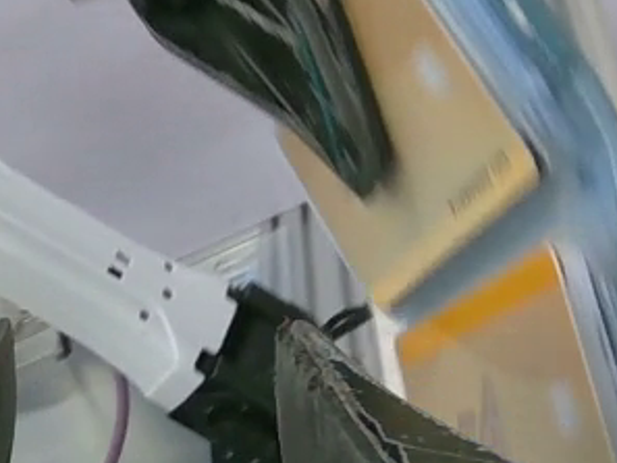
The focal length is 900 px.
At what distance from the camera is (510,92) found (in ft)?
0.534

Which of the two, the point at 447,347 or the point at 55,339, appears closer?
the point at 447,347

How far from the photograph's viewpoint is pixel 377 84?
18.9 cm

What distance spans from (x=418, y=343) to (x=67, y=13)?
0.558 meters

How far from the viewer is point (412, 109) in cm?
18.3

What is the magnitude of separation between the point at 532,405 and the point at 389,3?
8.3cm

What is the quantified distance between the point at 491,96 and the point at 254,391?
322 millimetres

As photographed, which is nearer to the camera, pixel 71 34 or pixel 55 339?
pixel 71 34

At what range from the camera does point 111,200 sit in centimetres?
80.2

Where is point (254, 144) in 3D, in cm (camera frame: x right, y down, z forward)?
(-4.9, -7.5, 77.7)

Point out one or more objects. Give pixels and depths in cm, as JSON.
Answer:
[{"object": "card holder", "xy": [505, 256], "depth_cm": 17.8}]

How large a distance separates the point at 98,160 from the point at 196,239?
0.122 meters

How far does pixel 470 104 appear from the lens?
169 millimetres

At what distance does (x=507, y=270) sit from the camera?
0.179 meters

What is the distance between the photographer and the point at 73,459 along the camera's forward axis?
701 mm

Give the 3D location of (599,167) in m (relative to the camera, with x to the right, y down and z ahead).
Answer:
(0.047, -0.011, 0.157)

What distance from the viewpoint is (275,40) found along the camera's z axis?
0.671 ft

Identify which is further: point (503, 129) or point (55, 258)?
point (55, 258)
